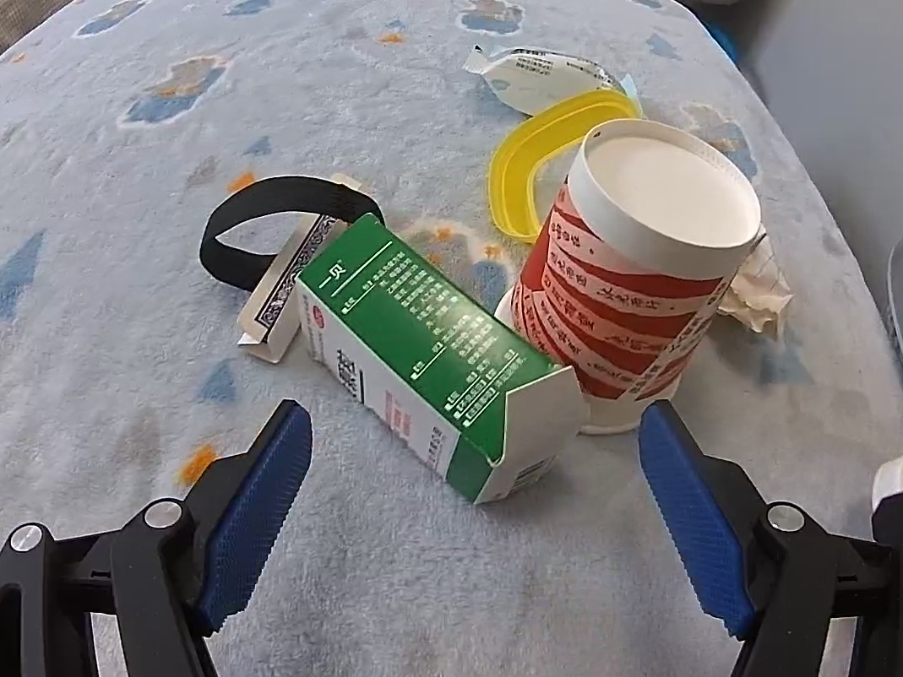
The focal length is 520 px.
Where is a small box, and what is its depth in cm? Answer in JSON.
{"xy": [470, 395], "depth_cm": 12.4}
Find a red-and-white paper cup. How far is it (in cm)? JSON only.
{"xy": [652, 224], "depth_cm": 11.5}
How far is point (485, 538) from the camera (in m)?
0.14
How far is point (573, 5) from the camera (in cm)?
42.6
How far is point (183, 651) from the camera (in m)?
0.04
